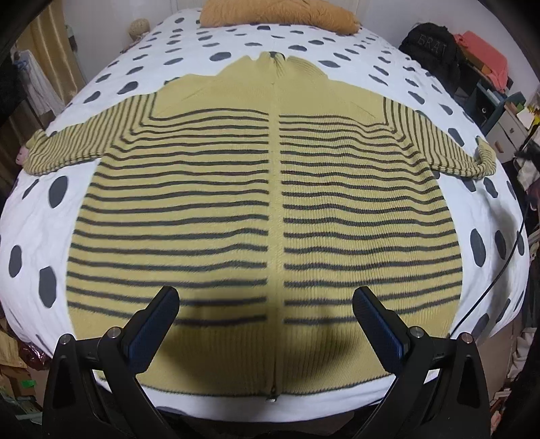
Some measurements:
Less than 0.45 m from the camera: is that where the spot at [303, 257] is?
yes
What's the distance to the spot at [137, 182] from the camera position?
0.222 m
